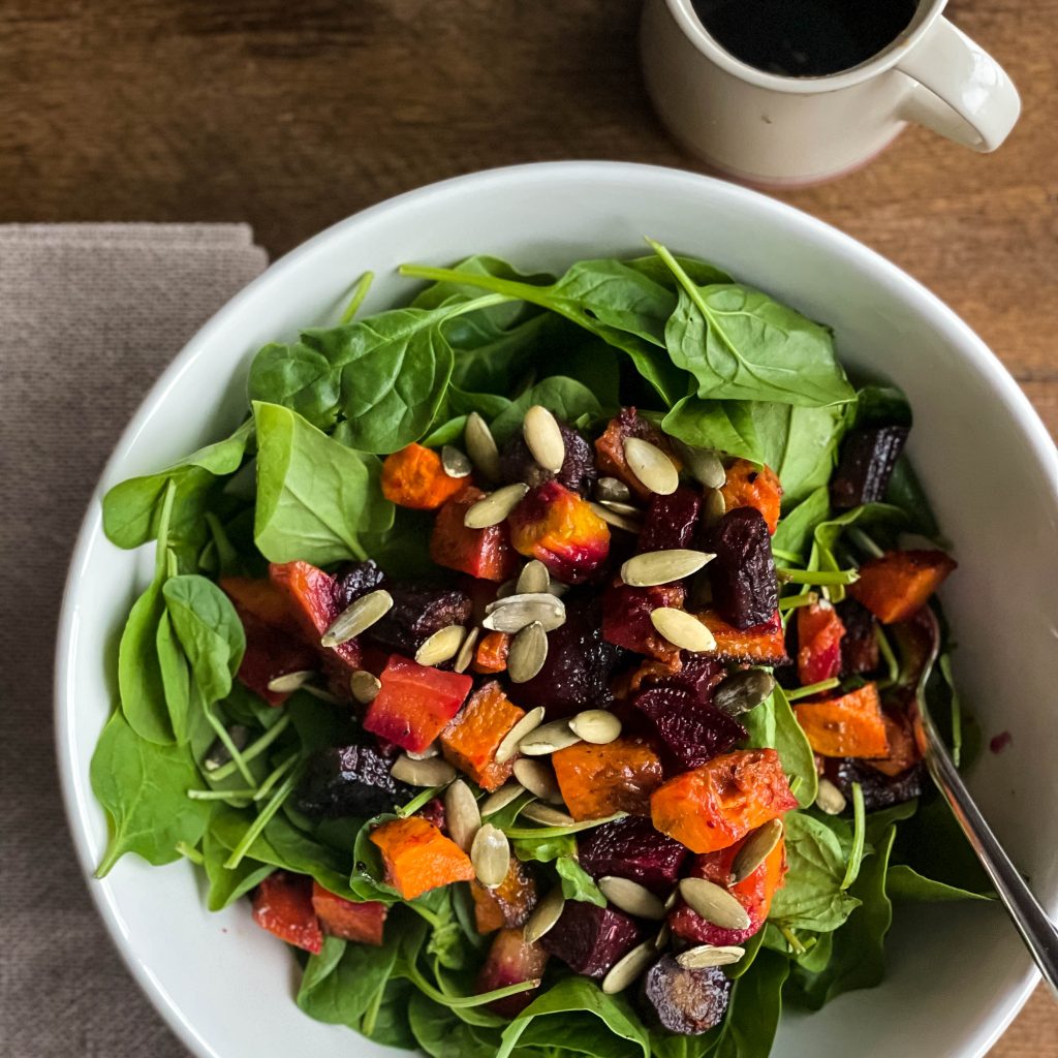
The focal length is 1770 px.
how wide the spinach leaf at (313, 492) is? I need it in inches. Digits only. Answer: 1.2
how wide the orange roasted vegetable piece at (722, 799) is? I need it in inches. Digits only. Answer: 0.7
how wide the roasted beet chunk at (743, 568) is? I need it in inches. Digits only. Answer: 0.6
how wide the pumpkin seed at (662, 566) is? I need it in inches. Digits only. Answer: 0.3
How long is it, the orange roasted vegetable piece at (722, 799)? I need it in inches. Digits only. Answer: 1.2
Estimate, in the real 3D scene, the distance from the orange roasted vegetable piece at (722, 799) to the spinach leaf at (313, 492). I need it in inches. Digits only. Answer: 4.4
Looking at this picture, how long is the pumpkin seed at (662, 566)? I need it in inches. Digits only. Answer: 0.8
